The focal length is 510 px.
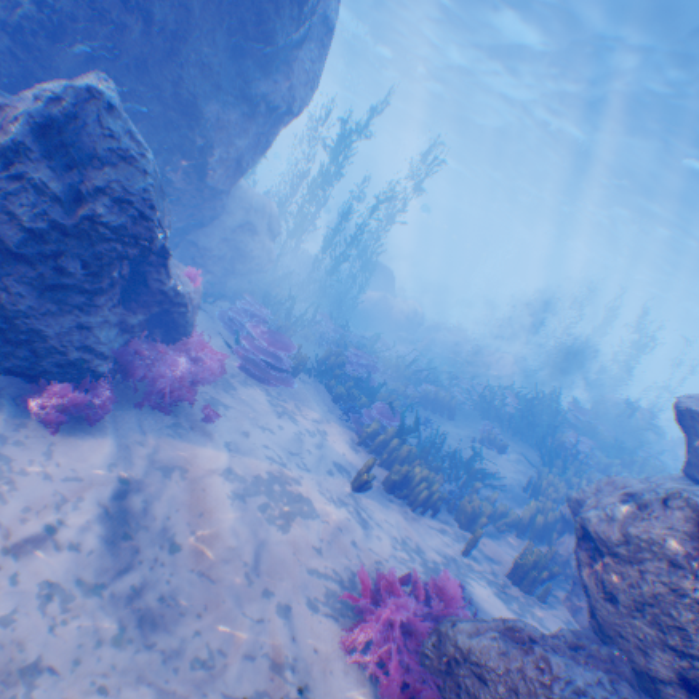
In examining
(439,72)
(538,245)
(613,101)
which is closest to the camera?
(613,101)

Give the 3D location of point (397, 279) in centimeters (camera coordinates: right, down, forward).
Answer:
(376, -553, 4305)

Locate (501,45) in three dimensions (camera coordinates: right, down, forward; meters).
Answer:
(6.23, -12.55, 23.22)

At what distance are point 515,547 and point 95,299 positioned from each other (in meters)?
8.70

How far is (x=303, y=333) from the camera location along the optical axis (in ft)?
53.9

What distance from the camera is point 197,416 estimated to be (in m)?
7.91

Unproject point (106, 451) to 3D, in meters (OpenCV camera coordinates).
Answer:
(-3.18, 1.35, 6.36)

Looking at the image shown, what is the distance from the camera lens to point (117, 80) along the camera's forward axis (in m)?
8.44

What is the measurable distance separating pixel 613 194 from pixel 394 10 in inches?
653

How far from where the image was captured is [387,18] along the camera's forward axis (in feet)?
89.9

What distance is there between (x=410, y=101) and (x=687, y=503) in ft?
128

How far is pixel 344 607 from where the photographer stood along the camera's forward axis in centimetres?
604

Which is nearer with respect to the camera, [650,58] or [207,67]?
[207,67]

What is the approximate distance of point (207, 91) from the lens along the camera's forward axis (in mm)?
9041

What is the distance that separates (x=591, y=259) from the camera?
183ft

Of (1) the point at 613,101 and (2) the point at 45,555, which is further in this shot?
(1) the point at 613,101

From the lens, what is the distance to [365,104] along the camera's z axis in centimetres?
4863

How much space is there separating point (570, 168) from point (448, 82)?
352 inches

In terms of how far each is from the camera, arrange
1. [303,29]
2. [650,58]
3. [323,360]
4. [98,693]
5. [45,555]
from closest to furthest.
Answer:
[98,693], [45,555], [303,29], [323,360], [650,58]

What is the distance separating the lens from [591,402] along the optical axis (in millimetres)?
20287

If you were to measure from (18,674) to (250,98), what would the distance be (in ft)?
30.9

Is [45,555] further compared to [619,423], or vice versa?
[619,423]

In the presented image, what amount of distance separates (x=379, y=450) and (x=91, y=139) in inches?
297
